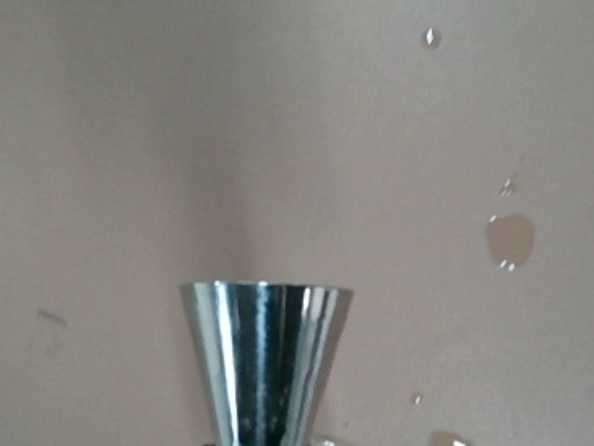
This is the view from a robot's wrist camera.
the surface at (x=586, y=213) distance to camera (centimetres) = 34.5
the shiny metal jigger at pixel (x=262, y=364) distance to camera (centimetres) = 13.0
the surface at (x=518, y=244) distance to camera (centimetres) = 34.9
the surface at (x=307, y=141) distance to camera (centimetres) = 36.5
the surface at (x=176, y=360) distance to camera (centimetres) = 36.8
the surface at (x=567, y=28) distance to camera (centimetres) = 35.1
